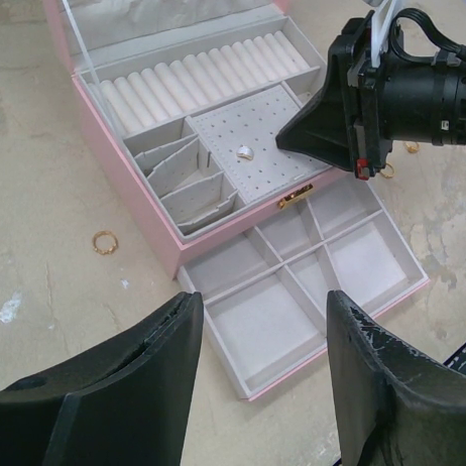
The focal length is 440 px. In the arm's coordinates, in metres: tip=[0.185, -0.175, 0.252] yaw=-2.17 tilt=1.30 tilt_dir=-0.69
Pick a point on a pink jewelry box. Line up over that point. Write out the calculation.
Pink jewelry box: pixel (268, 236)
Where the gripper would land: (185, 383)
Gap right in the image ≈ 0.065 m
Gap up in the image ≈ 0.135 m
Image right, in the arm's axes = (cos(yaw), sin(yaw)) = (cos(-2.17), sin(-2.17)) = (-0.564, -0.826)
Image up, in the arm's axes = (-sin(yaw), cos(yaw)) = (0.826, -0.564)
Move = gap right × image right + gap up × image up = 0.065 × (-0.564, -0.826) + 0.135 × (0.826, -0.564) = (0.075, -0.130) m
New position = tip + move = (0.185, -0.175) + (0.075, -0.130) = (0.260, -0.305) m
Distance to move = √(0.075² + (-0.130)²) = 0.150 m
Already lined up (within 0.02 m)? 0.150 ≥ 0.02, so no
